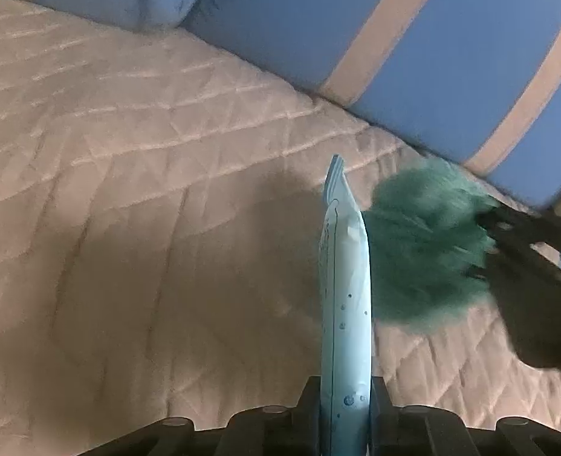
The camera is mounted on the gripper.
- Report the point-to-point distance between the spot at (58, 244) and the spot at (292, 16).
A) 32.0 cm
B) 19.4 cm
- A
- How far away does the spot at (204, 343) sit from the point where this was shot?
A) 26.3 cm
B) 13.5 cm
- A
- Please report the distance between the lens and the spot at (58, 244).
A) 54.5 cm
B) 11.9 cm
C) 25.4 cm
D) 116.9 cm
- C
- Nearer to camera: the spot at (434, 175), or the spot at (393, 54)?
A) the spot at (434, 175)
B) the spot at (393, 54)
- A
